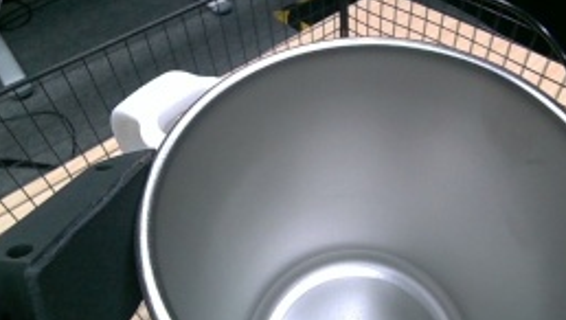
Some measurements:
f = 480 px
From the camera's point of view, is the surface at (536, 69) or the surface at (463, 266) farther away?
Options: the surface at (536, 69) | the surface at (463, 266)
the surface at (536, 69)
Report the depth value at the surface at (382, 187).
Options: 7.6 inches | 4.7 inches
4.7 inches
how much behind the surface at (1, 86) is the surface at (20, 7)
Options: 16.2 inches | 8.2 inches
16.2 inches
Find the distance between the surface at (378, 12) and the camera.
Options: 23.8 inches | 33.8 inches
23.8 inches
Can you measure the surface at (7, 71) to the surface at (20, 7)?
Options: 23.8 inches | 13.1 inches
23.8 inches
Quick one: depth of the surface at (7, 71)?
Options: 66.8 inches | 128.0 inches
66.8 inches
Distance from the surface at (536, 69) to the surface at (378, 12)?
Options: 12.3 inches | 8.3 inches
8.3 inches
